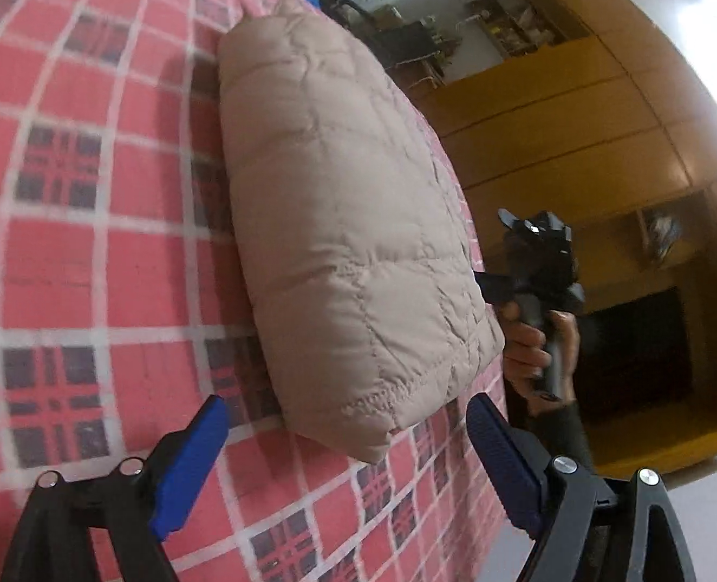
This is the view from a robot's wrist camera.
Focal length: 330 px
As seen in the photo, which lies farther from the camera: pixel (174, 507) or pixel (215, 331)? Looks like pixel (215, 331).
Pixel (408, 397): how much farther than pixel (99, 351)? I'd say 5.2 cm.
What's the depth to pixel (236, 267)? 16.6 cm, roughly.
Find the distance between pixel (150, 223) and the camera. The camera is 12.7 cm from pixel (150, 223).
